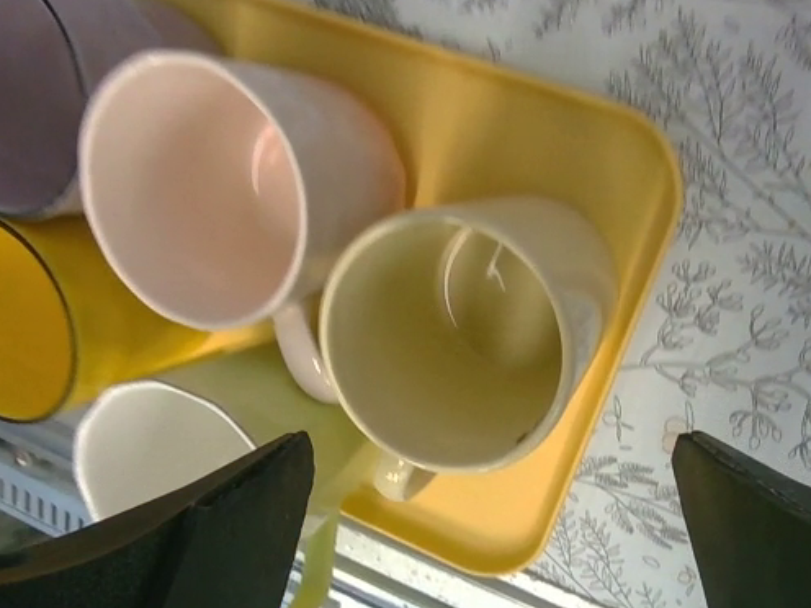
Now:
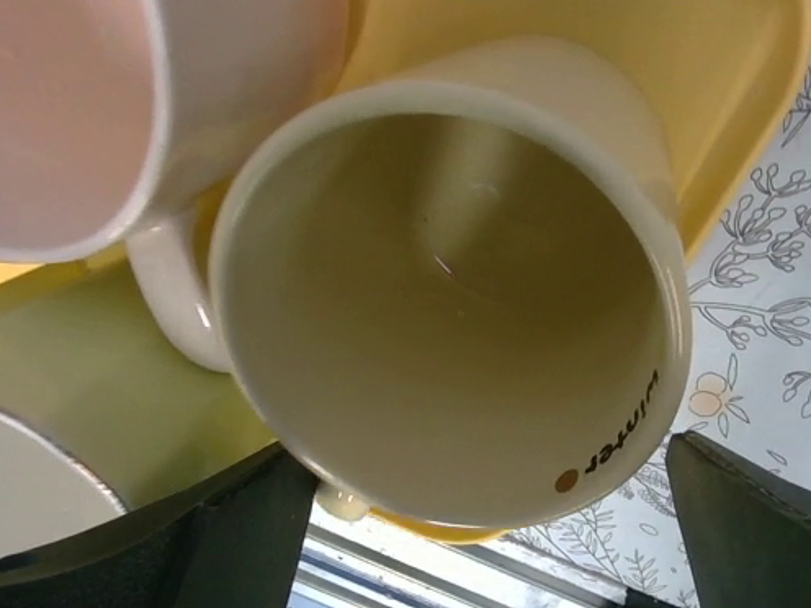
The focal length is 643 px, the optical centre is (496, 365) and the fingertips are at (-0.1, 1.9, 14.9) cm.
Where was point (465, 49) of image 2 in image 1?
[475, 206]
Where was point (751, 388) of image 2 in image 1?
[706, 427]
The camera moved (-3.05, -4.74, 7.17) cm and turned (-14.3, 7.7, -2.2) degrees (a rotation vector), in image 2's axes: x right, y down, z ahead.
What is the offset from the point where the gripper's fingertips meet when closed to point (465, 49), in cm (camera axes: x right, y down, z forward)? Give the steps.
Match in image 1: (475, 206)
Lens distortion: small
Corrected for the turn = (475, 206) rotated by (14.3, -7.7, 2.2) degrees = (391, 14)
Disparity in x = 391 - 465 = -74 px
Pixels from centre = 391 - 496 = -105 px
Depth = (focal length * move right - pixels from centre * move ahead) / disparity = (643 * (-3.05) - (-105) * 7.17) / (-74) = (-1961.15 - (-752.85)) / (-74) = -1208.3 / (-74) = 16.3 cm
Right of the camera = (x - centre x) * depth / focal length = (465 - 496) * 16.3 / 643 = -0.8 cm
Down from the camera = (y - centre y) * depth / focal length = (49 - 365) * 16.3 / 643 = -8.0 cm
Offset = (right, down, depth) - fingertips = (-0.8, -8.0, 16.3) - (-0.1, 1.9, 14.9) = (-0.7, -9.9, 1.4) cm
Between the fingers? no
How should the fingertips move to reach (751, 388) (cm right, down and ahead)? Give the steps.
Match in image 1: (706, 427)
Lens distortion: small
Corrected for the turn = (706, 427) rotated by (14.3, -7.7, 2.2) degrees = (615, 272)
Disparity in x = 615 - 751 = -136 px
Pixels from centre = 615 - 496 = 119 px
Depth = (focal length * move right - pixels from centre * move ahead) / disparity = (643 * (-3.05) - 119 * 7.17) / (-136) = (-1961.15 - 853.23) / (-136) = -2814.38 / (-136) = 20.7 cm
Right of the camera = (x - centre x) * depth / focal length = (751 - 496) * 20.7 / 643 = 8.2 cm
Down from the camera = (y - centre y) * depth / focal length = (388 - 365) * 20.7 / 643 = 0.7 cm
Offset = (right, down, depth) - fingertips = (8.2, 0.7, 20.7) - (-0.1, 1.9, 14.9) = (8.3, -1.2, 5.8) cm
Between the fingers? no
